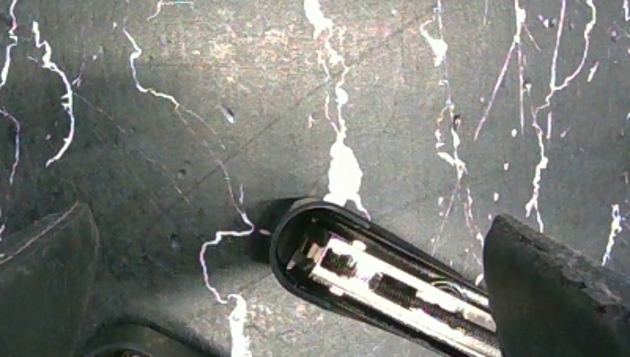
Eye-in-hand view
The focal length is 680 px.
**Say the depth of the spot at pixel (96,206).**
That's 19.5 cm.

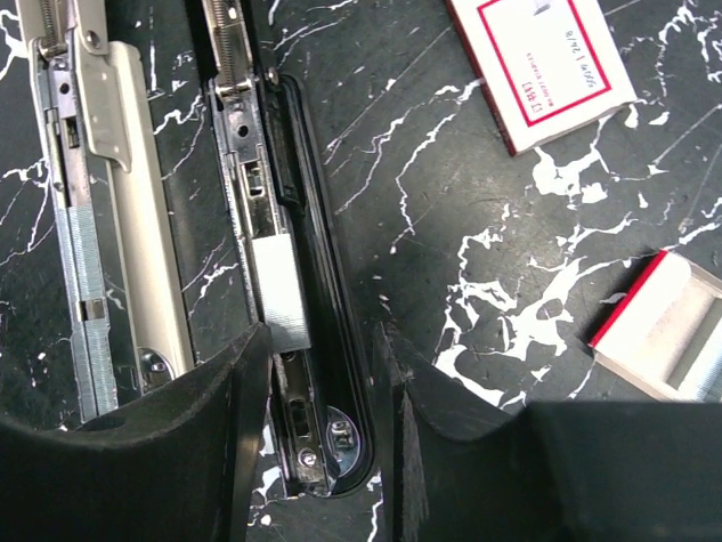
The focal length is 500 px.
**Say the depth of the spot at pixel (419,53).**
That's 17.4 cm.

